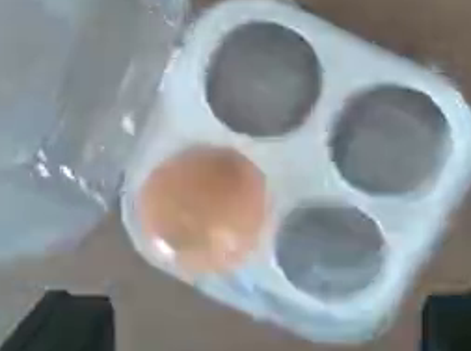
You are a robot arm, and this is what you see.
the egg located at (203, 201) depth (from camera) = 22 centimeters.
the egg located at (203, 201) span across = 4 centimeters.
